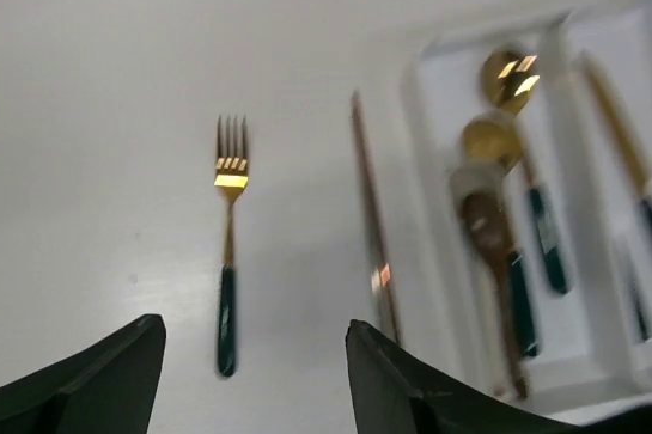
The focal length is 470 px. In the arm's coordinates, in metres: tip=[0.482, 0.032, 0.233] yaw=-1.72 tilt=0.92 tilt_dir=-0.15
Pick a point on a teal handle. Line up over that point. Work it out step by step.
Teal handle: pixel (525, 330)
Spot straight below the gripper: (264, 307)
Error right in the picture ≈ 0.194 m
Error up in the picture ≈ -0.016 m
Picture right, in the arm's axes = (cos(yaw), sin(yaw)) = (cos(-1.72), sin(-1.72)) = (-0.149, -0.989)
Picture up, in the arm's axes = (-sin(yaw), cos(yaw)) = (0.989, -0.149)
Move = error right * picture right + error up * picture up = 0.194 * (-0.149, -0.989) + (-0.016) * (0.989, -0.149) = (-0.045, -0.189) m
Goal = tip + move = (0.482, 0.032) + (-0.045, -0.189) = (0.437, -0.157) m
Distance to move = sqrt((-0.045)^2 + (-0.189)^2) = 0.194 m
Lined up to begin with (within 0.02 m)? 0.194 >= 0.02, so no
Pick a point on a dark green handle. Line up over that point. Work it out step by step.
Dark green handle: pixel (227, 316)
Spot straight below the gripper: (264, 307)
Error right in the picture ≈ -0.027 m
Error up in the picture ≈ -0.007 m
Picture right, in the arm's axes = (cos(yaw), sin(yaw)) = (cos(-1.72), sin(-1.72)) = (-0.149, -0.989)
Picture up, in the arm's axes = (-sin(yaw), cos(yaw)) = (0.989, -0.149)
Move = error right * picture right + error up * picture up = -0.027 * (-0.149, -0.989) + (-0.007) * (0.989, -0.149) = (-0.003, 0.028) m
Goal = tip + move = (0.482, 0.032) + (-0.003, 0.028) = (0.479, 0.060) m
Distance to move = sqrt((-0.003)^2 + 0.028^2) = 0.028 m
Lined up to begin with (within 0.02 m)? 0.028 >= 0.02, so no
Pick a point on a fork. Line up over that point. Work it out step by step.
Fork: pixel (232, 163)
Spot straight below the gripper: (264, 307)
Error right in the picture ≈ -0.024 m
Error up in the picture ≈ 0.108 m
Picture right, in the arm's axes = (cos(yaw), sin(yaw)) = (cos(-1.72), sin(-1.72)) = (-0.149, -0.989)
Picture up, in the arm's axes = (-sin(yaw), cos(yaw)) = (0.989, -0.149)
Move = error right * picture right + error up * picture up = -0.024 * (-0.149, -0.989) + 0.108 * (0.989, -0.149) = (0.110, 0.008) m
Goal = tip + move = (0.482, 0.032) + (0.110, 0.008) = (0.592, 0.040) m
Distance to move = sqrt(0.110^2 + 0.008^2) = 0.110 m
Lined up to begin with (within 0.02 m)? 0.110 >= 0.02, so no
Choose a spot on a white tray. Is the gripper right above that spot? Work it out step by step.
White tray: pixel (419, 86)
Spot straight below the gripper: (264, 307)
Error right in the picture ≈ 0.114 m
Error up in the picture ≈ 0.164 m
Picture right, in the arm's axes = (cos(yaw), sin(yaw)) = (cos(-1.72), sin(-1.72)) = (-0.149, -0.989)
Picture up, in the arm's axes = (-sin(yaw), cos(yaw)) = (0.989, -0.149)
Move = error right * picture right + error up * picture up = 0.114 * (-0.149, -0.989) + 0.164 * (0.989, -0.149) = (0.145, -0.137) m
Goal = tip + move = (0.482, 0.032) + (0.145, -0.137) = (0.627, -0.105) m
Distance to move = sqrt(0.145^2 + (-0.137)^2) = 0.199 m
Lined up (within 0.02 m)? 0.199 >= 0.02, so no
